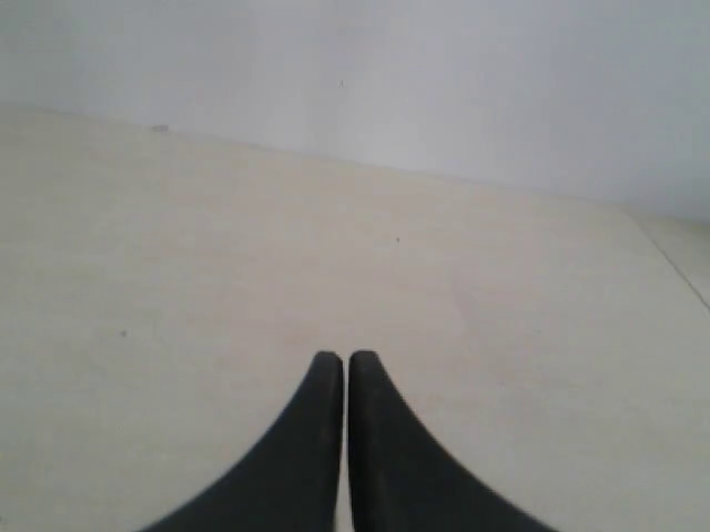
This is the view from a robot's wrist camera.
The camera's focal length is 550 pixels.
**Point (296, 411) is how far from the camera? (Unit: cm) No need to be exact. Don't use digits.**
nine centimetres

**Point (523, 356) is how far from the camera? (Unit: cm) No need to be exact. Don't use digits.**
thirty-nine centimetres

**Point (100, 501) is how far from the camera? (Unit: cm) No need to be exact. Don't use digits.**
twenty-six centimetres

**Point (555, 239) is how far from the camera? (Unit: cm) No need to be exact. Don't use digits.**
fifty-five centimetres

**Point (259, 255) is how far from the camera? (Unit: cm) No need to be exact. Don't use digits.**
forty-five centimetres

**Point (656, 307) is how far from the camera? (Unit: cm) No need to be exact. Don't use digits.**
forty-seven centimetres

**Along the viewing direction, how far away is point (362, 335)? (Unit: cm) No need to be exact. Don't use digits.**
thirty-eight centimetres

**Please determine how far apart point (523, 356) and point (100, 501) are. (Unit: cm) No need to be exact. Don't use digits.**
twenty-eight centimetres

